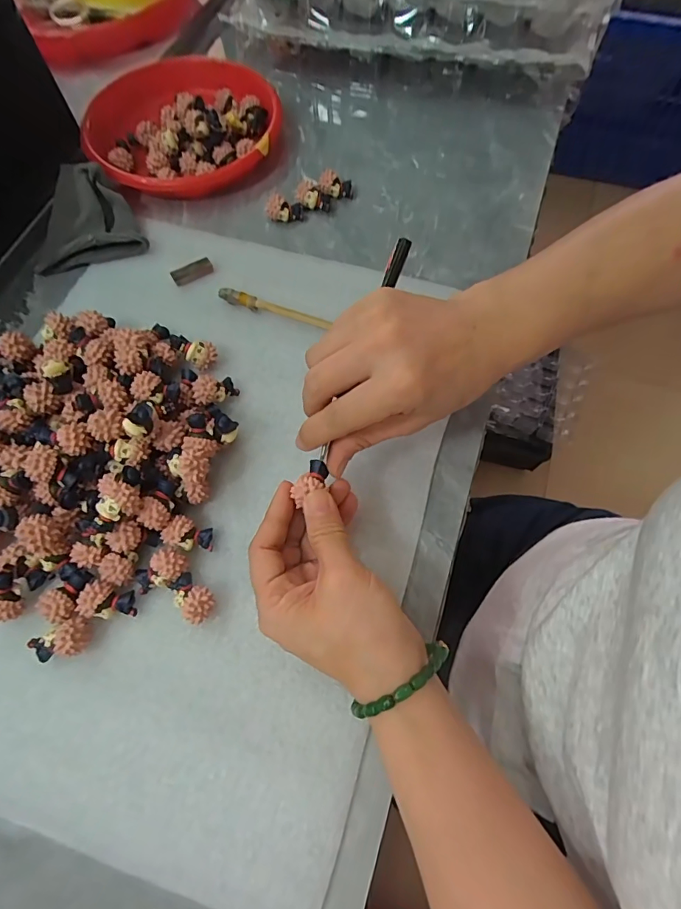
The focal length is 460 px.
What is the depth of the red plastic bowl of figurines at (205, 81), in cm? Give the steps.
Opposite edges: (80, 128), (281, 127)
Physical size: about 18.9 cm
Size in the image = sqrt((281 - 80)^2 + (128 - 127)^2) = 201 px
Distance = focal length * physical size / size in the image = 460 * 18.9 / 201 = 43.3 cm
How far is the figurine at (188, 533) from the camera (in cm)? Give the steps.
Opposite edges: (161, 531), (212, 548)
Physical size: about 3.3 cm
Size in the image = sqrt((212 - 161)^2 + (548 - 531)^2) = 54 px
Distance = focal length * physical size / size in the image = 460 * 3.3 / 54 = 28.1 cm
